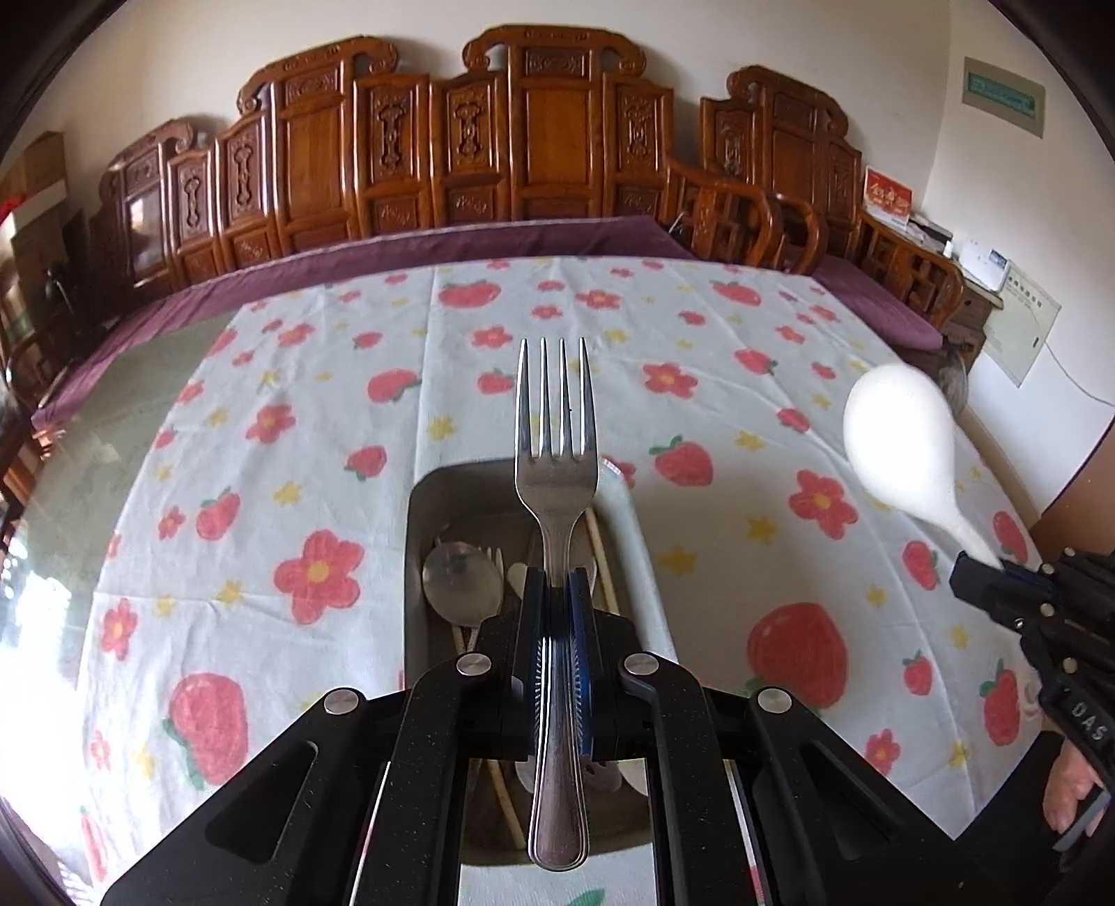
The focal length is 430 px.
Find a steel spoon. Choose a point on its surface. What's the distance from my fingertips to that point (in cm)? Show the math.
Where the fingertips would meet: pixel (556, 586), depth ≈ 13.1 cm
Steel spoon: pixel (463, 582), depth ≈ 22.7 cm
Forward = object depth − fingertip depth = 22.7 − 13.1 = 9.6 cm
Right of the fingertips ≈ -5.1 cm
Down from the fingertips ≈ 2.4 cm
Straight-line distance = √(forward² + right² + down²) = √(9.6² + (-5.1)² + 2.4²) = 11.1 cm
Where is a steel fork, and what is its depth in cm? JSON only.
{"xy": [557, 486], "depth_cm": 14.5}
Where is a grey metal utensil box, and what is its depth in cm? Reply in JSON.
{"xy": [644, 557], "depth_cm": 21.0}
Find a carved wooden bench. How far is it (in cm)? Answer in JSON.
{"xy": [529, 140], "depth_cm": 93.0}
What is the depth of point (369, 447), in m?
0.325
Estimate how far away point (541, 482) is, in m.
0.147
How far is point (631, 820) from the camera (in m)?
0.166
